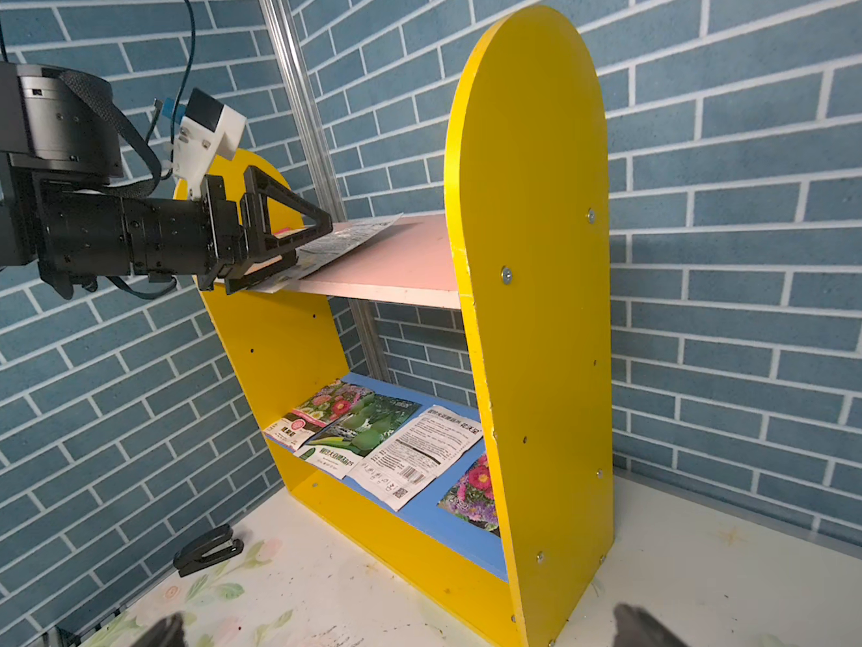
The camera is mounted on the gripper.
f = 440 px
measured fingertip distance to the blue board seen at <471, 541>:
38.2 centimetres
